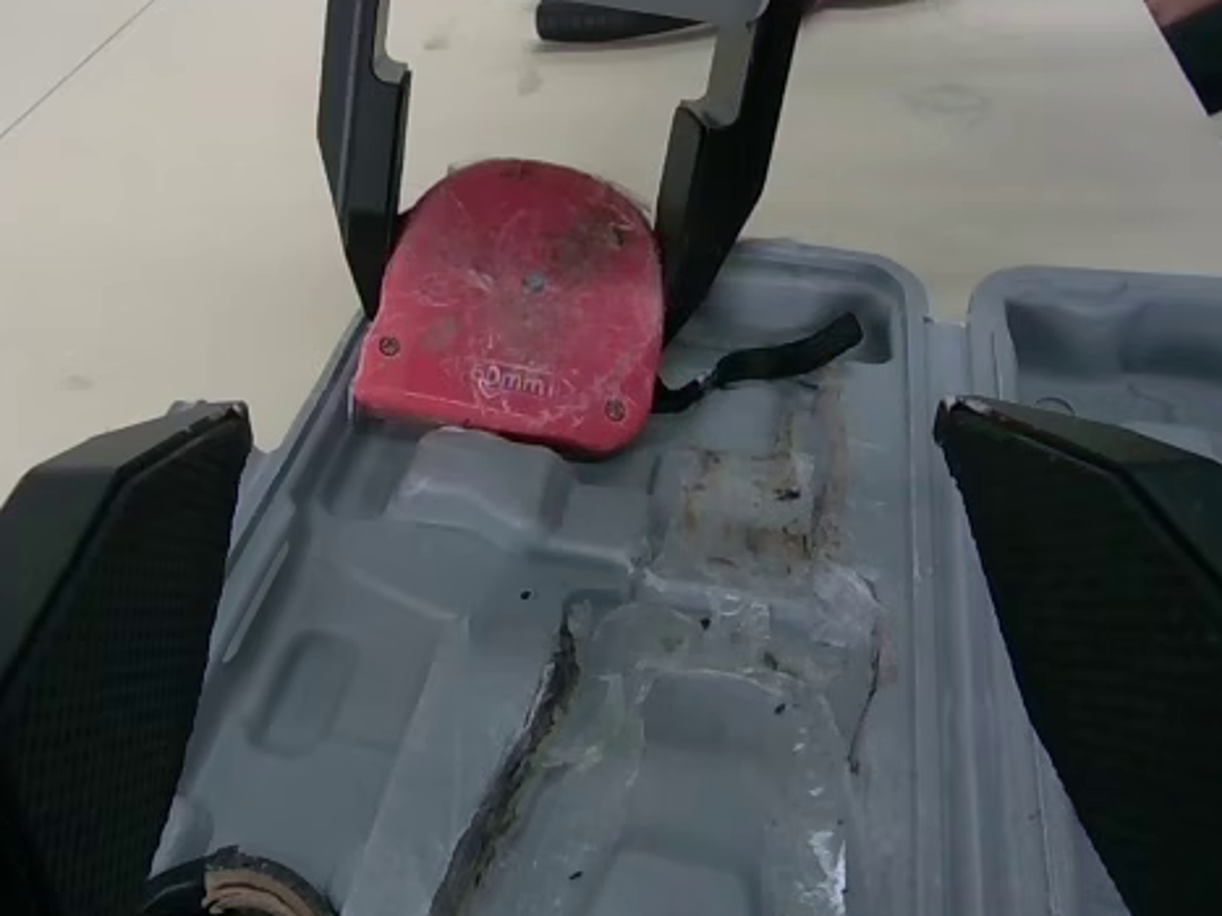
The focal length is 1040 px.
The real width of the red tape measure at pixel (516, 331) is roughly 5.6cm.
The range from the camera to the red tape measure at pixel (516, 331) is 20.4cm.
